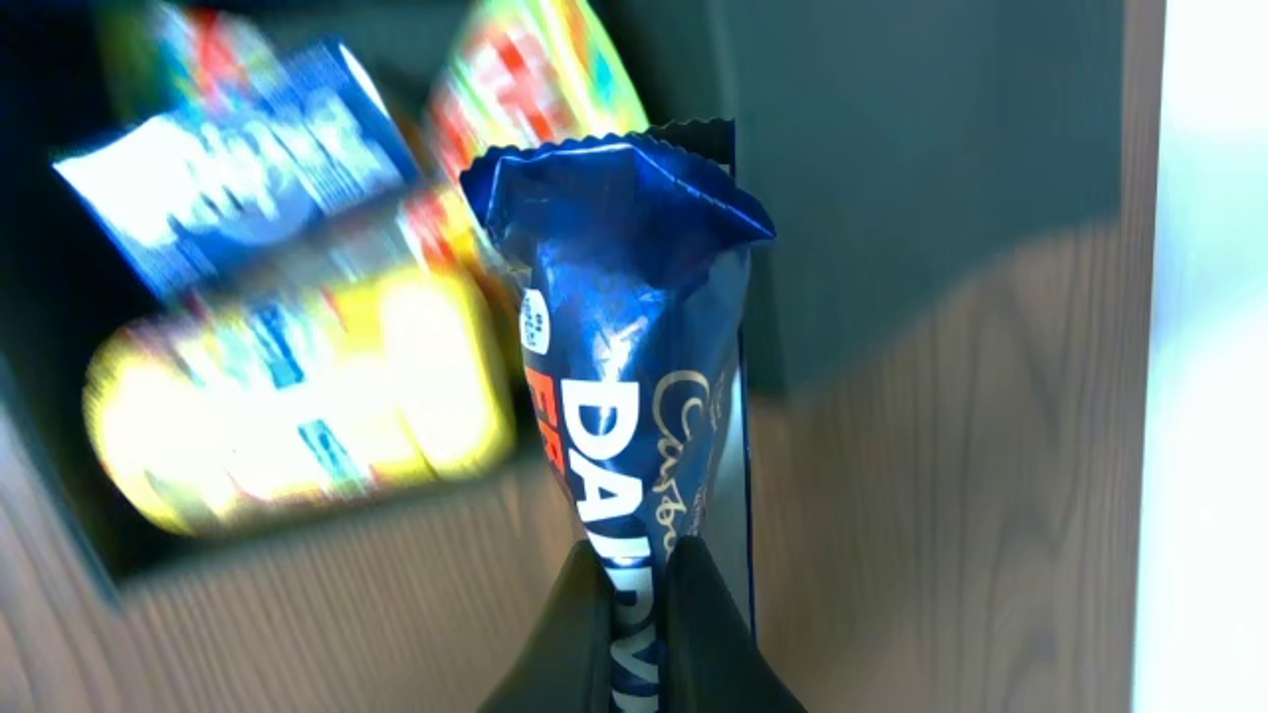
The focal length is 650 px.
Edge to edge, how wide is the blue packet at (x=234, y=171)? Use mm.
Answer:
38 mm, roughly.
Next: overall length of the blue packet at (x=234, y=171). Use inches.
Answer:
3.0 in or so.
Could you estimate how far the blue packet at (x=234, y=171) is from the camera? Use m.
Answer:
Maybe 0.164 m.
